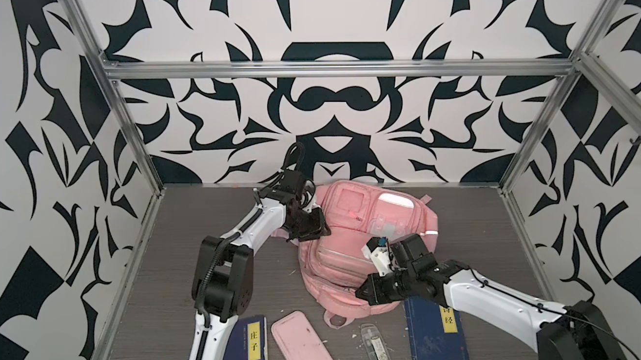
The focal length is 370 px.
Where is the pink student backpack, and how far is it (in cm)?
(334, 269), 97.8 cm
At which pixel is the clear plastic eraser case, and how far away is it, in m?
(379, 356), 0.866 m
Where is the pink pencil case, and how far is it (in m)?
(294, 334), 0.893 m
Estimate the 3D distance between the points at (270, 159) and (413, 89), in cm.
47.9
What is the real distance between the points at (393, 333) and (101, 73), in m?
0.995
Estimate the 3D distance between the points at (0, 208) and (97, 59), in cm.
46.4
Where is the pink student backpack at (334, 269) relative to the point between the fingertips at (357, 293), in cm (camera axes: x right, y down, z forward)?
-4.8, -4.6, 9.8
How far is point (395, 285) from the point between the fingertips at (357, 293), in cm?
14.1
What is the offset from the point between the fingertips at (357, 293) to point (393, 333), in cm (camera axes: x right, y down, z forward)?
9.3, 10.7, 3.6
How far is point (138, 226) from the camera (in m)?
1.193
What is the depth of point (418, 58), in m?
0.953
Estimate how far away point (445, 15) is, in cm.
87.1
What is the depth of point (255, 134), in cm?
112.8
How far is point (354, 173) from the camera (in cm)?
126.0
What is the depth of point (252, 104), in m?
1.058
